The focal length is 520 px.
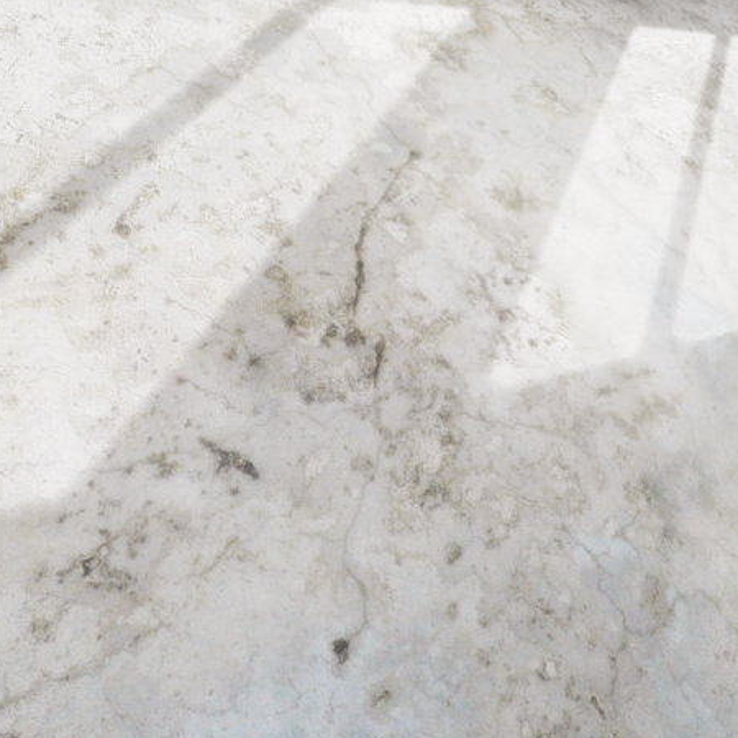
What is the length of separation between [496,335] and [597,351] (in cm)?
48

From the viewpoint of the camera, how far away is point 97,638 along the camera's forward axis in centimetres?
133

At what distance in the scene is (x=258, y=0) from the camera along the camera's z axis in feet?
7.85

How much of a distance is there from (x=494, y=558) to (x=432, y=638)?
1.05ft

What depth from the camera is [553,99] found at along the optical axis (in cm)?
283

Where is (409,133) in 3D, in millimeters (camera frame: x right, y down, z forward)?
(183, -1094, 2366)

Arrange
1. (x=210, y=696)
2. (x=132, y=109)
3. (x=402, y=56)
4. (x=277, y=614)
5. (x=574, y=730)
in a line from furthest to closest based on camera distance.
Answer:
(x=402, y=56) > (x=132, y=109) > (x=574, y=730) > (x=277, y=614) > (x=210, y=696)

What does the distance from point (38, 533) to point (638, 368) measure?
87.6 inches

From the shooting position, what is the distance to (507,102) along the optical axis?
269 cm

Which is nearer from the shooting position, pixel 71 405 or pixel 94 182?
pixel 71 405

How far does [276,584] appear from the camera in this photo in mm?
1503

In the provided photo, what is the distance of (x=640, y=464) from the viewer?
6.76 feet

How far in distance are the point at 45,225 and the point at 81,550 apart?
1030 mm

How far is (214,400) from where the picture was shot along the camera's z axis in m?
1.63

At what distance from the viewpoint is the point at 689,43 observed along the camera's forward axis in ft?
11.8

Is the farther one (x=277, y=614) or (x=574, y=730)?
(x=574, y=730)

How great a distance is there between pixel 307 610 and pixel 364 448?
0.50 metres

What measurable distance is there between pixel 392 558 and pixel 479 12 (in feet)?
9.86

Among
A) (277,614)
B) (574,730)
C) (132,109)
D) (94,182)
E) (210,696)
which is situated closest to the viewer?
(210,696)

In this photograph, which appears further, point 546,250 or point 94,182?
point 546,250

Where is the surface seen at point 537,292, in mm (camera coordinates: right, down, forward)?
(713, -333, 2235)

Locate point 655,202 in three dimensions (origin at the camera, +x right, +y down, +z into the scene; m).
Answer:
(1.50, -0.89, 2.74)

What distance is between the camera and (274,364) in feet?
5.71
